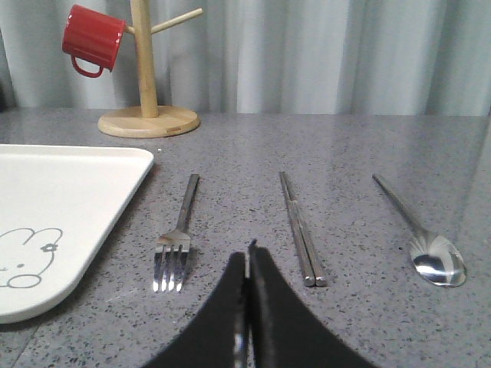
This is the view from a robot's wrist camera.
- How far ahead of your fingertips is the silver fork near (173, 244), counting only the way the gripper faces? A rough figure will do. Reply in plain English.
- 14 centimeters along the approach axis.
- What is the depth gap between the gripper fingertips and the spoon near (437, 260), along the approach direction only? A rough figure will do. Reply in plain English.
- 14 centimeters in the pointing direction.
- the white plate near (65, 195) less than 20 centimeters from the end effector fingertips
Return a boolean.
- false
- In order to align with the silver fork near (173, 244), should the arm translate left or right? Reply in plain English.
- My answer: left.
- How far left/right must the TCP travel to sit in line with the spoon near (437, 260)? A rough figure will do. Reply in plain English.
- Roughly 14 centimeters to the right for the spoon near (437, 260).
